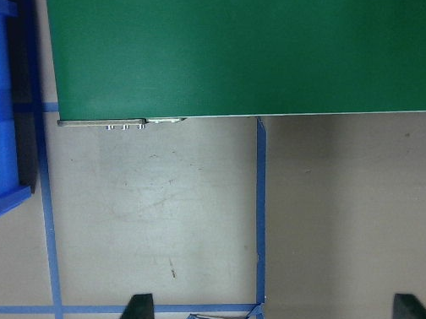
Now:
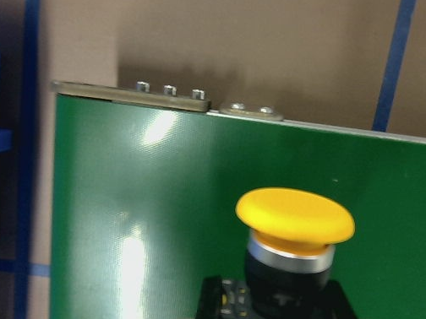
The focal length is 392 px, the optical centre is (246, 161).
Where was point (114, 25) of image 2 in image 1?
out of view
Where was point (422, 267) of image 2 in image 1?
[285, 21]
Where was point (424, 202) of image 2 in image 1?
out of view
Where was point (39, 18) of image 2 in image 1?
out of view
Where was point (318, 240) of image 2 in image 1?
out of view
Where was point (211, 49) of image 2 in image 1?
out of view
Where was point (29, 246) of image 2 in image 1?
[40, 91]
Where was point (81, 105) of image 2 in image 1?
out of view
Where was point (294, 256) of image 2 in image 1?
out of view
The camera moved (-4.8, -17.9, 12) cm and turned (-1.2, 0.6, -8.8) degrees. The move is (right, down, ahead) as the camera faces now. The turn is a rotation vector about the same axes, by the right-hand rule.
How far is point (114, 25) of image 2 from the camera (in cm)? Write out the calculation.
Same point in image 1: out of view, so can't triangulate
Depth ≈ 25.6 cm
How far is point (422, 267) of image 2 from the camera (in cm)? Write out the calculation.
Same point in image 1: (285, 21)
Lens distortion: small
Corrected for the turn = (285, 21) rotated by (1.2, -0.6, 8.8) degrees = (303, 19)
Disparity in y = 19 − 267 = -248 px
Pixels from centre = 19 − 161 = -142 px
Depth = (focal length × move down − pixels from centre × move ahead) ÷ disparity = (392 × (-17.9) − (-142) × 12) ÷ (-248) = (-7016.8 − (-1704)) ÷ (-248) = -5312.8 ÷ (-248) = 21.4 cm
